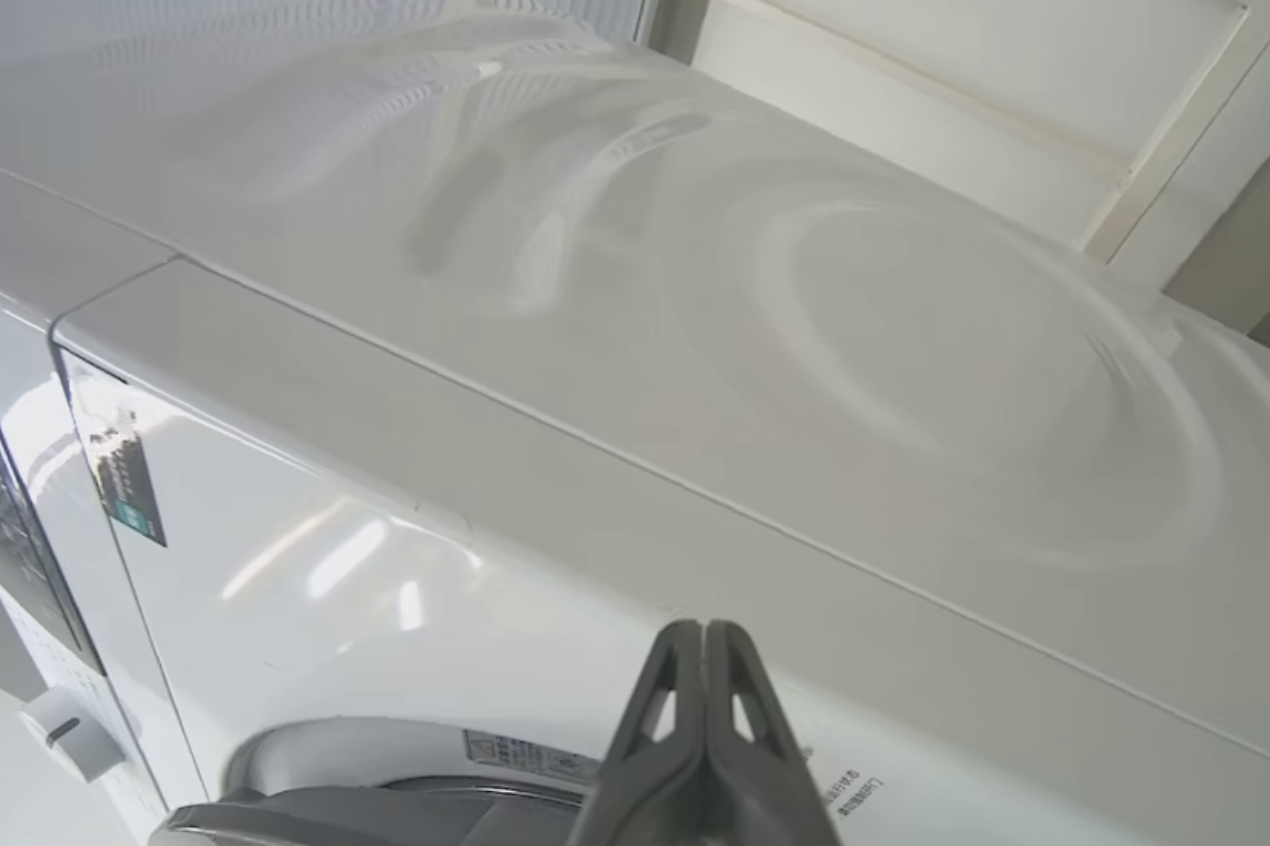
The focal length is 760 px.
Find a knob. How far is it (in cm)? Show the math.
Position in the image: (72, 737)
Edges: (38, 696), (104, 771)
Apparent span = √((104 − 38)² + (771 − 696)²) = 100 px
Real span ≈ 5.1 cm
Distance from the camera = focal length × real span ÷ apparent span = 760 × 5.1 ÷ 100 = 38.8 cm
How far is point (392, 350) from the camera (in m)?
0.209
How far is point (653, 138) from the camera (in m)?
0.353
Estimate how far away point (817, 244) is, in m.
0.335
